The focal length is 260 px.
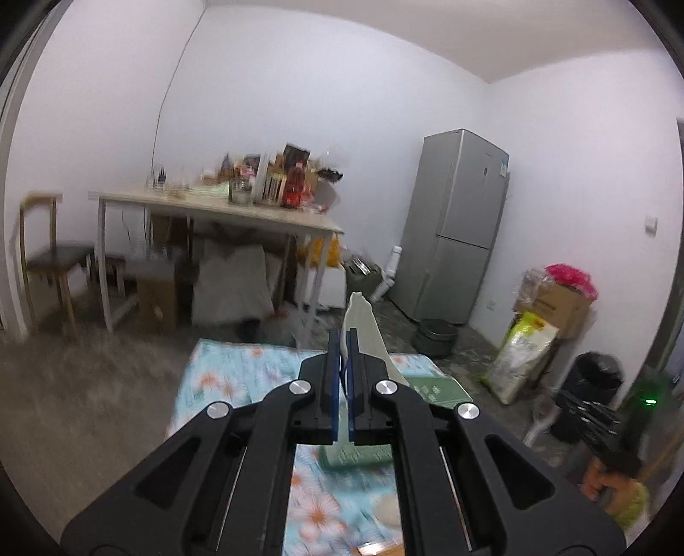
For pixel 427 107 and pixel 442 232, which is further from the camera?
pixel 427 107

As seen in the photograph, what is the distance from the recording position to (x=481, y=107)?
2268 mm

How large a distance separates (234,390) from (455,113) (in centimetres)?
299.5

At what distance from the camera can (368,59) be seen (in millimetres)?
1952

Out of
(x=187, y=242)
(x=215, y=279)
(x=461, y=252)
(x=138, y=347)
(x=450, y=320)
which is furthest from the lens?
(x=450, y=320)

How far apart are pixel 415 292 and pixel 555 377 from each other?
1.369m

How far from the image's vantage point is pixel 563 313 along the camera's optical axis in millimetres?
1136

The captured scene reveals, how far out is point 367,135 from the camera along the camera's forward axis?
7.187 feet

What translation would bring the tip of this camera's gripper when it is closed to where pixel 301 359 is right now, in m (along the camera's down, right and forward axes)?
(0.148, -0.089, 0.396)

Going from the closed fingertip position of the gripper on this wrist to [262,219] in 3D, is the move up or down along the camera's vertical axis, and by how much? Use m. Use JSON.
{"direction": "up", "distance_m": 0.241}

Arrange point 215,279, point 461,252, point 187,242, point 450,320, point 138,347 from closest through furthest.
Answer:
1. point 138,347
2. point 215,279
3. point 187,242
4. point 461,252
5. point 450,320

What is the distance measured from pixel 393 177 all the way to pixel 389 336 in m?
1.458

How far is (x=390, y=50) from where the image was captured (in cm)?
195.0

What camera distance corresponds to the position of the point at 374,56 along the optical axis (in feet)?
6.395

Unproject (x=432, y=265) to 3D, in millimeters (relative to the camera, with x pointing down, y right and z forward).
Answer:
(-57, 705, 2006)

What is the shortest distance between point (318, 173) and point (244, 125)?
2.808 feet

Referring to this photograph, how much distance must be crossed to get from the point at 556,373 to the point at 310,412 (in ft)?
6.779

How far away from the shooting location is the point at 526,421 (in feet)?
3.430

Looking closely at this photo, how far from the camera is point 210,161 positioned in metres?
1.998

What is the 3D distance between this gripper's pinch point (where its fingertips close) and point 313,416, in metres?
0.063

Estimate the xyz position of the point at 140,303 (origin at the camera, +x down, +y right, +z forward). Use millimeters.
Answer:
(167, -1095, 1098)

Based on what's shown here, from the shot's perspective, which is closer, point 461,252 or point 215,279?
point 215,279

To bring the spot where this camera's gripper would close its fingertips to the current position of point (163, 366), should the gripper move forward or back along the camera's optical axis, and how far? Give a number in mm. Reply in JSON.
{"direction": "forward", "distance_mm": 834}

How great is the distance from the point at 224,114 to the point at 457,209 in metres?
2.195

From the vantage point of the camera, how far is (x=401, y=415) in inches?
2.50

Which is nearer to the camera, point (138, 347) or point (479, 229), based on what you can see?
point (138, 347)

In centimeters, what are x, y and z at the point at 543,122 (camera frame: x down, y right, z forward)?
(-133.7, 178.4, 154.3)
